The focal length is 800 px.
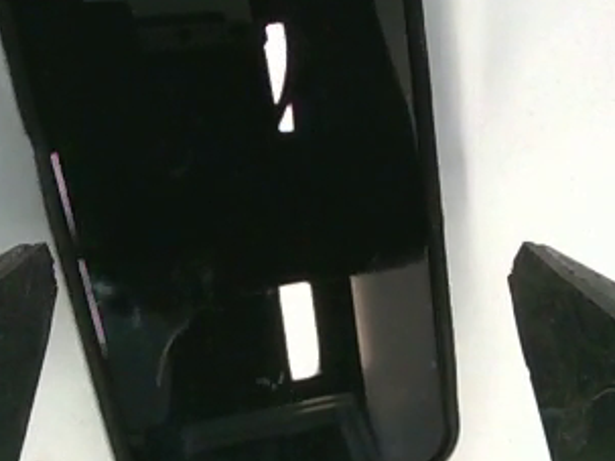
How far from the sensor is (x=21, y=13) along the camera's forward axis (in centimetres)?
13.6

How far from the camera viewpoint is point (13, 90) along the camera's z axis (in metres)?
0.147

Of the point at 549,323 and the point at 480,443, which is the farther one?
the point at 480,443

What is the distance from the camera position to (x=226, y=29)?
0.144 m

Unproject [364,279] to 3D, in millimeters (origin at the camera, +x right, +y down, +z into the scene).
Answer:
(12, 10, 169)

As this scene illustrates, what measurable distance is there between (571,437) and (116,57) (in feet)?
0.326

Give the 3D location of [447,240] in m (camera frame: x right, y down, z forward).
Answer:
(0.031, 0.002, 0.177)

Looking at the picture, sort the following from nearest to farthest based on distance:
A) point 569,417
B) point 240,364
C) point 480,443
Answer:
point 569,417 → point 240,364 → point 480,443

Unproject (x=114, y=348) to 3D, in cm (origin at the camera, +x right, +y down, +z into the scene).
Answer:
(-3.9, 2.4, 16.3)

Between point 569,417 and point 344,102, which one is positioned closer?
point 569,417

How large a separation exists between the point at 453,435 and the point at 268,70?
96 mm

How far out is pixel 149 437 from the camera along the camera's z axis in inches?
6.79

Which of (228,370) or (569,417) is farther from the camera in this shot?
(228,370)

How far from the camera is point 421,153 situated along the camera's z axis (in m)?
0.161

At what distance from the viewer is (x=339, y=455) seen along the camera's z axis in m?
0.184

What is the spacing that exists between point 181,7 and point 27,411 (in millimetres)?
76

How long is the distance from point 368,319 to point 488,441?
0.053 meters

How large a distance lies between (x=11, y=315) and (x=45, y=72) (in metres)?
0.044

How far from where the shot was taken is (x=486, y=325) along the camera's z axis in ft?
0.617

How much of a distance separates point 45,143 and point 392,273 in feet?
0.247

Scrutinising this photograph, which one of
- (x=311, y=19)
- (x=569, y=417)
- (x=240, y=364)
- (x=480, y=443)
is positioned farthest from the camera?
(x=480, y=443)

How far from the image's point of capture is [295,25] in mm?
147

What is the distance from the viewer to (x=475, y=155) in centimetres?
17.2
